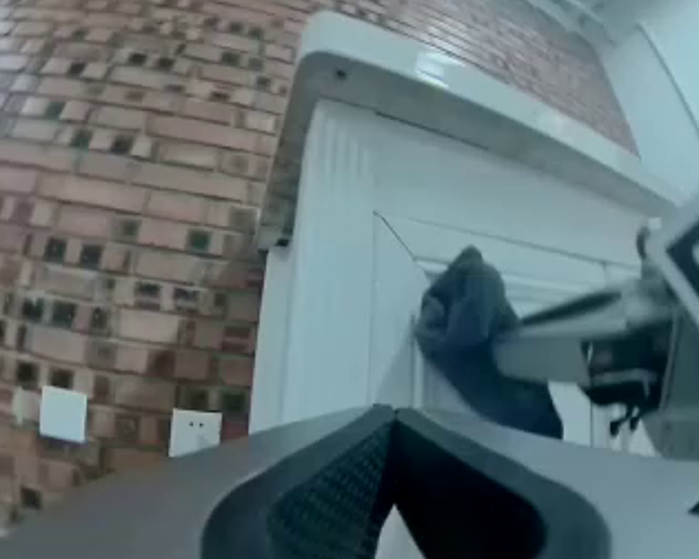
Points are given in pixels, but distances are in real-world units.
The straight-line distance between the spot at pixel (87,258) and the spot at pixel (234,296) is 31.7cm.
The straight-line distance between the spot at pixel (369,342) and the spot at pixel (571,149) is 30.4cm.
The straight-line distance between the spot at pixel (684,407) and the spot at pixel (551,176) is 31.1cm.
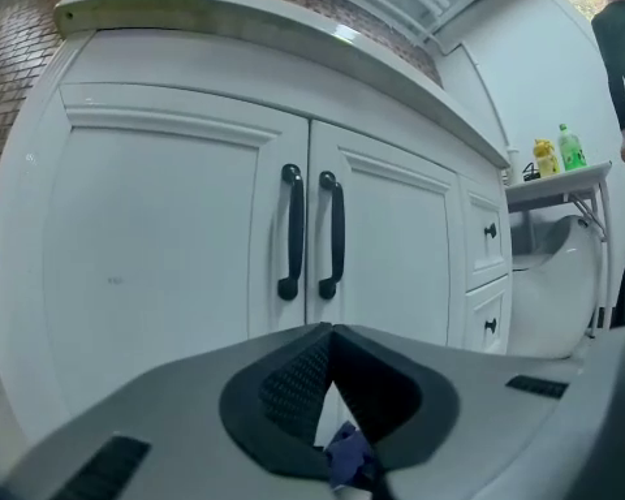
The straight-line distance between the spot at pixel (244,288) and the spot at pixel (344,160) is 17.3cm.
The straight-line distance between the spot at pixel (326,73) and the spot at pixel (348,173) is 14.6cm.
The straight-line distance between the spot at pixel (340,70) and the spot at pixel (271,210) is 22.2cm.
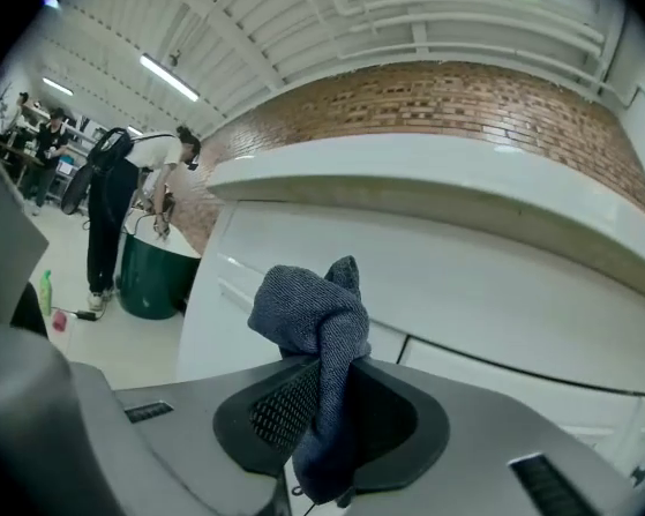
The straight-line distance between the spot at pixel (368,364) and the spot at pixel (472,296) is 10.0cm.
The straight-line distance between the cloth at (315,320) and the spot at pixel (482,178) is 15.0cm.
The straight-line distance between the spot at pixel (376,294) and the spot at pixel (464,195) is 10.7cm.
